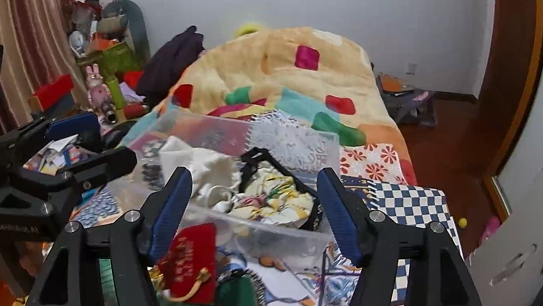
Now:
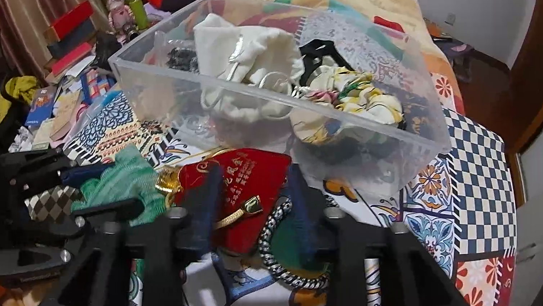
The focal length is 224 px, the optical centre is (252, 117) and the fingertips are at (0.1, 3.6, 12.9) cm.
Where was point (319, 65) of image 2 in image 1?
[256, 170]
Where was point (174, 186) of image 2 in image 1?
[158, 277]
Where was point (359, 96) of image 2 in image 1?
[279, 199]
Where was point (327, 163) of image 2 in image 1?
[261, 244]
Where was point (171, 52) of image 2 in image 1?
[144, 166]
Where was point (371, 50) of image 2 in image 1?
[310, 143]
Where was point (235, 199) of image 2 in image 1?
[191, 273]
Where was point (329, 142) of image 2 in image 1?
[253, 234]
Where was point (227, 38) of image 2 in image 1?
[183, 159]
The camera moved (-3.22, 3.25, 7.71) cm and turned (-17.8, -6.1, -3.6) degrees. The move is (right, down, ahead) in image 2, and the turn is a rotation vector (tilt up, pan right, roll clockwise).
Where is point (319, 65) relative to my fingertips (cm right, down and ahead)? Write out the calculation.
Match in image 1: (256, 170)
Lens distortion: too large to triangulate
Depth by eye ≈ 20.4 cm
Right of the camera ≈ 6.4 cm
Down from the camera ≈ -5.0 cm
Offset = (right, down, depth) − fingertips = (6.4, -5.0, 20.4) − (0.1, 3.6, 12.9) = (6.3, -8.6, 7.5) cm
Between the fingers? no
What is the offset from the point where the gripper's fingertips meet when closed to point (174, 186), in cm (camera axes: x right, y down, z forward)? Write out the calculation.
Match in image 1: (158, 277)
Lens distortion: too large to triangulate
Depth by eye ≈ 13.1 cm
Right of the camera ≈ -5.0 cm
Down from the camera ≈ 4.4 cm
Offset = (right, down, depth) − fingertips = (-5.0, 4.4, 13.1) − (0.1, 3.6, 12.9) = (-5.1, 0.8, 0.2) cm
Between the fingers? no
